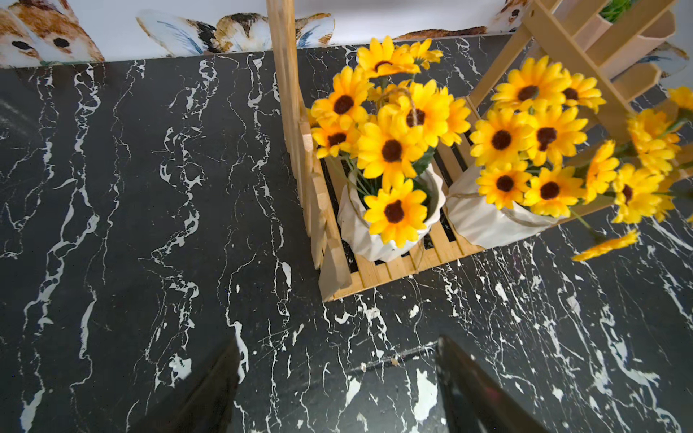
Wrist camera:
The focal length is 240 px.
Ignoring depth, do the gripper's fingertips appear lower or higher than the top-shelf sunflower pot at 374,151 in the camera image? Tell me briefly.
In the camera image, the gripper's fingertips appear lower than the top-shelf sunflower pot at 374,151.
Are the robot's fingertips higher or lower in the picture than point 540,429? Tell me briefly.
The robot's fingertips are higher in the picture.
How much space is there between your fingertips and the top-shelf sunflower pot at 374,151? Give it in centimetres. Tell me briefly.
Looks like 8.7 cm.
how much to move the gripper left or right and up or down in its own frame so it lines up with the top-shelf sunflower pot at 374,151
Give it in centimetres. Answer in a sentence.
Shift 1.8 cm right and 5.8 cm up.
